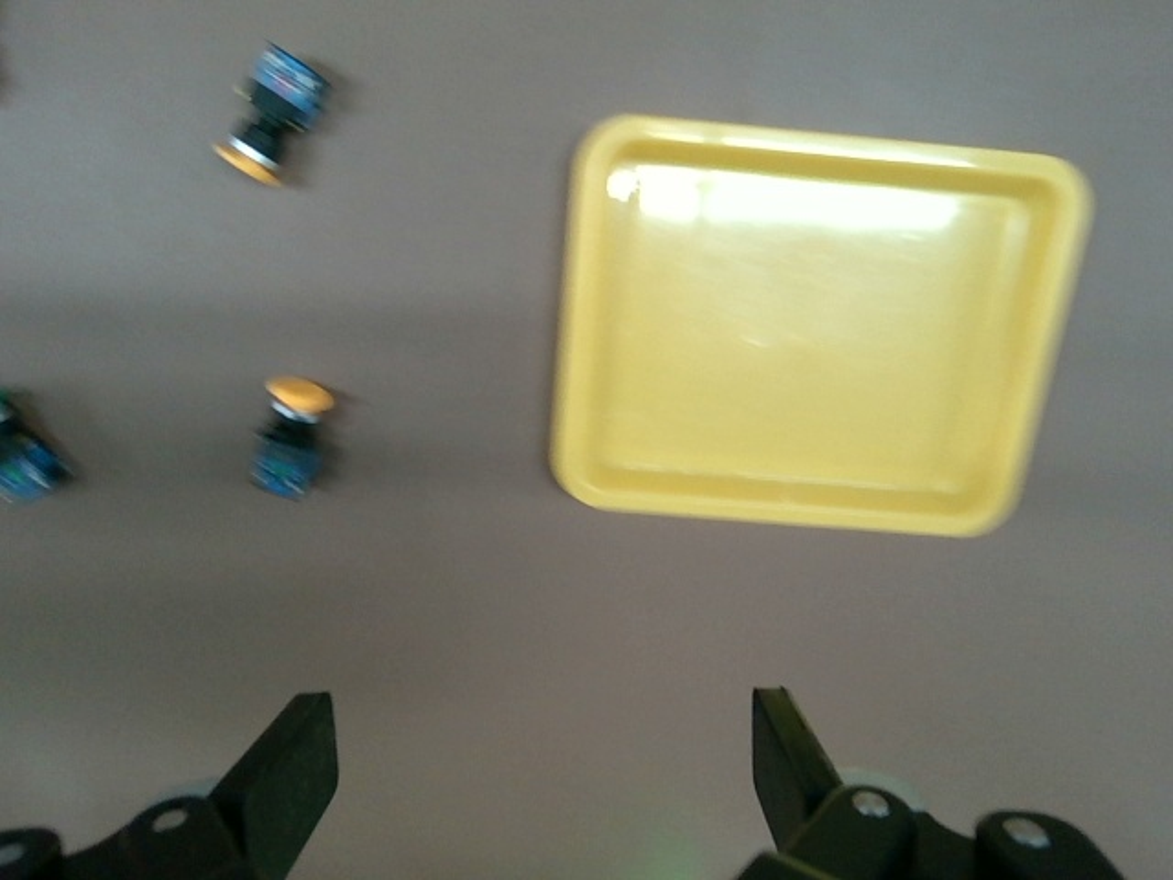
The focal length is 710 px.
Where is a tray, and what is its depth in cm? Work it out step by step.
Position in the image: (812, 321)
Edge pixels: (564, 307), (1055, 351)
Size in pixels = √((1055 − 564)² + (351 − 307)²) = 493 px
Physical size ≈ 33.9 cm
Depth = focal length × physical size ÷ size in pixels = 710 × 33.9 ÷ 493 = 48.8 cm
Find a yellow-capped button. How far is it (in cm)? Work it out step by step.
Position in the image: (303, 395)
Edge pixels: (270, 380), (329, 409)
Size in pixels = √((329 − 270)² + (409 − 380)²) = 66 px
Physical size ≈ 4.7 cm
Depth = focal length × physical size ÷ size in pixels = 710 × 4.7 ÷ 66 = 50.6 cm
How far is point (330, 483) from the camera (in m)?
0.539
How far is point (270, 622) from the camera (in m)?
0.571
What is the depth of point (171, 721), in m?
0.596
